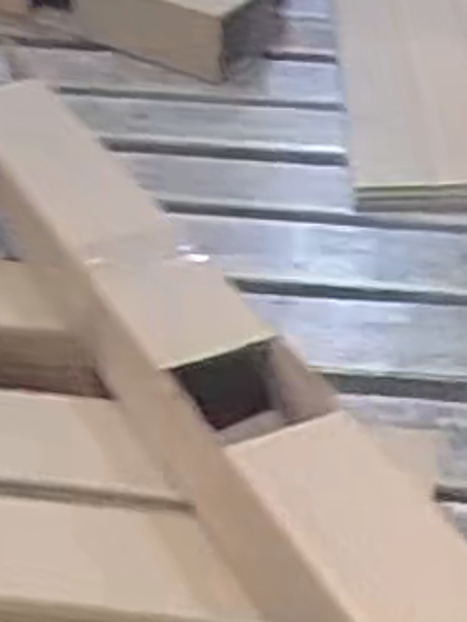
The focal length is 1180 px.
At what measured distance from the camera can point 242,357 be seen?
628 mm

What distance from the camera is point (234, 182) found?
1.03m

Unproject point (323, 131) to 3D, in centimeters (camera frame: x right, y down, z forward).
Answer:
(8.2, -16.4, 106.8)

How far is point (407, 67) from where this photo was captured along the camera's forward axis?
1161 millimetres

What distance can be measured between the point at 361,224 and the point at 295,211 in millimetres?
59

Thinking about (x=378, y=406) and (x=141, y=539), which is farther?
(x=378, y=406)

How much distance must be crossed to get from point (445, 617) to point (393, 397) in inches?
12.41

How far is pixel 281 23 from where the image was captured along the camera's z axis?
1.25m

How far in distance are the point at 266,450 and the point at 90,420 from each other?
17.1cm

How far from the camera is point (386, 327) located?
0.87m

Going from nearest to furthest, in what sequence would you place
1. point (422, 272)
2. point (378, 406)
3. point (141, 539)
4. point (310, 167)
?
1. point (141, 539)
2. point (378, 406)
3. point (422, 272)
4. point (310, 167)

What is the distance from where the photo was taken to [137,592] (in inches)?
23.45

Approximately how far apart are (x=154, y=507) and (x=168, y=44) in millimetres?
635

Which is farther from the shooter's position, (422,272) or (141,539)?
(422,272)

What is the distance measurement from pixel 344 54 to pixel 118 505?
713 mm

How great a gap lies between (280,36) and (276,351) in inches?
26.44

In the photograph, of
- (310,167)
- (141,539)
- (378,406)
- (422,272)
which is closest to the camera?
(141,539)

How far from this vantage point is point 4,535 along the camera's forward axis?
2.082ft

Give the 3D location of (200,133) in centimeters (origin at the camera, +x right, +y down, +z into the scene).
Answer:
(-3.0, -16.3, 108.2)

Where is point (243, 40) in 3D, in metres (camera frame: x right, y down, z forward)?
(0.011, -0.276, 1.199)

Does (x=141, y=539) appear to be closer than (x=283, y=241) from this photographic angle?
Yes

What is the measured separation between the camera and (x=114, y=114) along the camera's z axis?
109.3 cm

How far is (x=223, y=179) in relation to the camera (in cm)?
103.2
